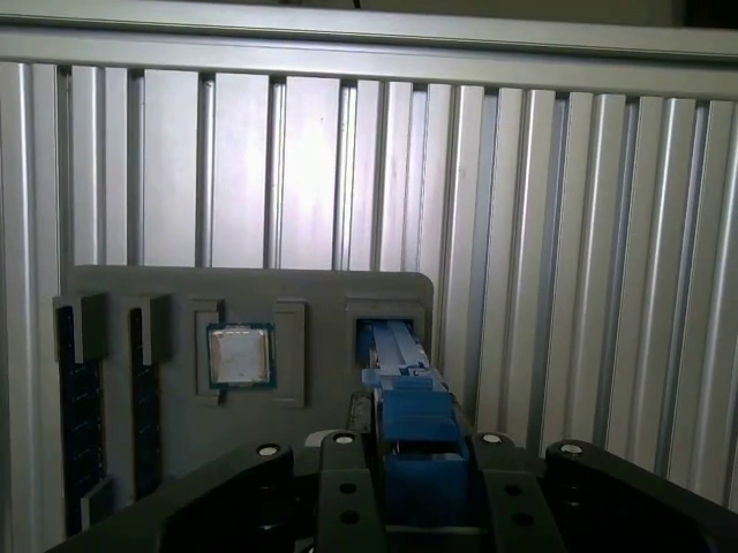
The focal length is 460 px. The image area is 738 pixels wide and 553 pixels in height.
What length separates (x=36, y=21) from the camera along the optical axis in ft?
0.803

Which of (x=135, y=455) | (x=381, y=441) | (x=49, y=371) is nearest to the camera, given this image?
(x=381, y=441)

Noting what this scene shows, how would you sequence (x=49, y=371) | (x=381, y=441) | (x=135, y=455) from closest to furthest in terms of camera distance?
1. (x=381, y=441)
2. (x=135, y=455)
3. (x=49, y=371)

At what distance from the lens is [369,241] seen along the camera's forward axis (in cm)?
25.9

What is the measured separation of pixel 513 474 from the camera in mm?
93

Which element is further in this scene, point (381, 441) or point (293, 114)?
point (293, 114)

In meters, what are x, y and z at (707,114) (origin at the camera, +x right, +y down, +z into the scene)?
(0.192, -0.095, 0.256)

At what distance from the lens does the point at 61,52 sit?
0.810 feet

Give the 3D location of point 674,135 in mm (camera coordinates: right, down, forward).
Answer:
(172, -83, 254)

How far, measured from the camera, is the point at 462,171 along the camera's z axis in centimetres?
25.5

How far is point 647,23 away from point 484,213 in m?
0.138

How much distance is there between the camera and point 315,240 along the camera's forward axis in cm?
25.8

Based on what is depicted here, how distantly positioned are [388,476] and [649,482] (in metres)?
0.057

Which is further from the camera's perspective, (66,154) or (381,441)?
(66,154)

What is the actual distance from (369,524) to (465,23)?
253 millimetres

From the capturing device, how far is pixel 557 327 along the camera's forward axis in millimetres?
264

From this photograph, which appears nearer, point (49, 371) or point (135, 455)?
point (135, 455)

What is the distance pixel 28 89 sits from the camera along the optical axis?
24.9 cm

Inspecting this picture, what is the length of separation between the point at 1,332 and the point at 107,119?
0.455ft

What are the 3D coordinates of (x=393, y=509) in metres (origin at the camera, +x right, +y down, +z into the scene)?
(0.006, 0.056, 0.112)

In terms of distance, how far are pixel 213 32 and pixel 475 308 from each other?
0.212 m

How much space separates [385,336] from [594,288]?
13.5 centimetres

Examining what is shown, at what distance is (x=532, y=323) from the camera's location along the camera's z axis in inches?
10.38
